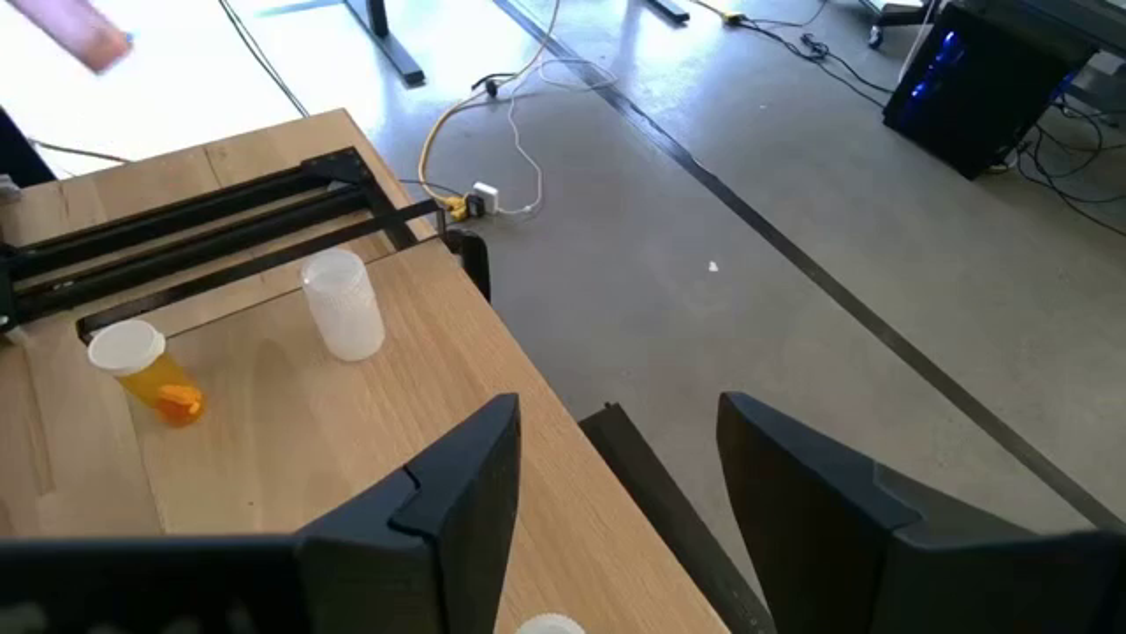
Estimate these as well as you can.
The longest side of the small yellow bottle at column 127, row 353 is approximately 6 cm.
The distance from the camera to the small yellow bottle at column 127, row 353 comes out to 25 cm.
